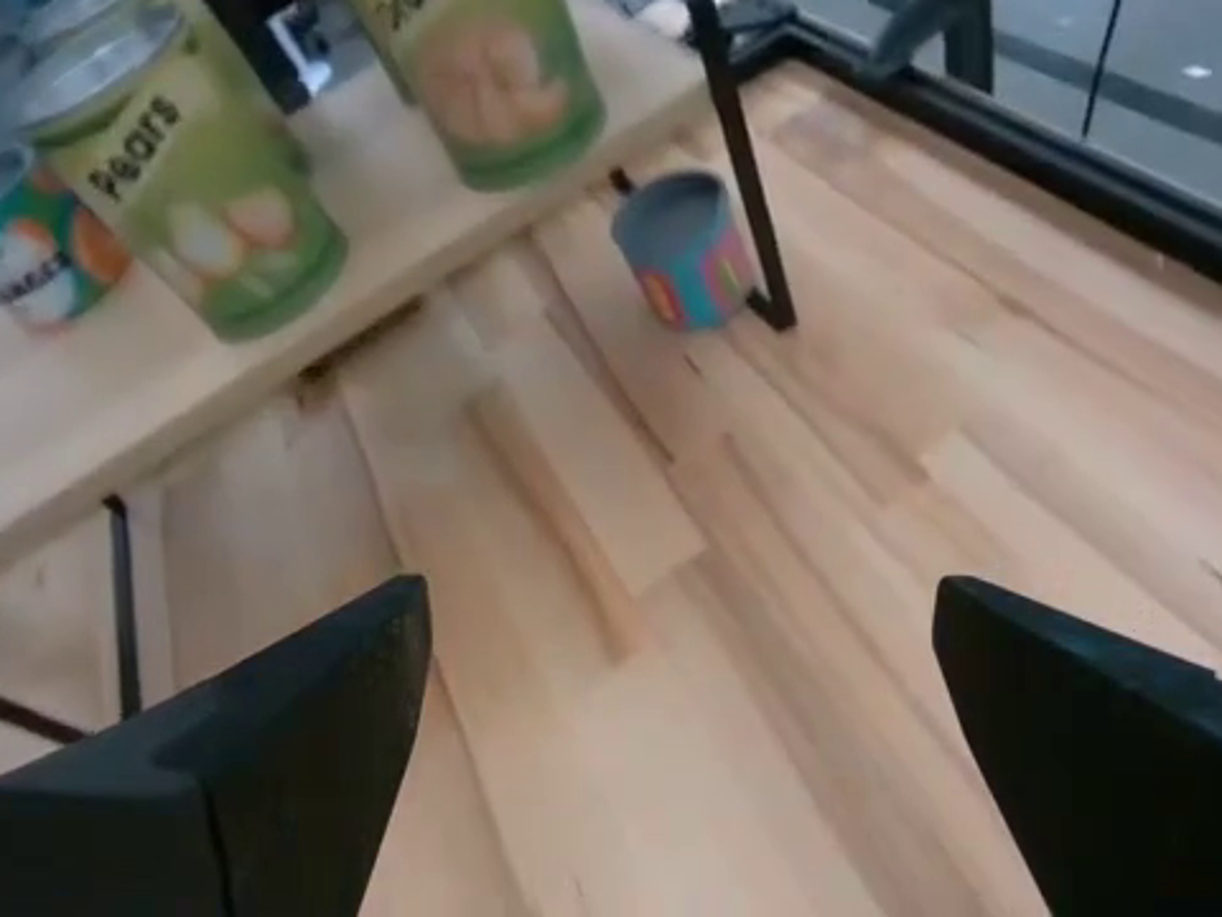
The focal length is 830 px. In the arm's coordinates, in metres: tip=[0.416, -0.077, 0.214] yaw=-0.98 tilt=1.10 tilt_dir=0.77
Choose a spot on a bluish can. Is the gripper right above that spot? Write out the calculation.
Bluish can: pixel (683, 248)
Going straight down, the gripper lands: below the image
Error right in the image ~ -0.030 m
Error up in the image ~ 0.301 m
Image right, in the arm's axes = (cos(yaw), sin(yaw)) = (cos(-0.98), sin(-0.98)) = (0.557, -0.830)
Image up, in the arm's axes = (-sin(yaw), cos(yaw)) = (0.830, 0.557)
Move = error right * image right + error up * image up = -0.030 * (0.557, -0.830) + 0.301 * (0.830, 0.557) = (0.233, 0.193) m
New position = tip + move = (0.416, -0.077) + (0.233, 0.193) = (0.649, 0.116) m
Length of the move = sqrt(0.233**2 + 0.193**2) = 0.303 m
Lined up (within 0.02 m)? 0.303 >= 0.02, so no
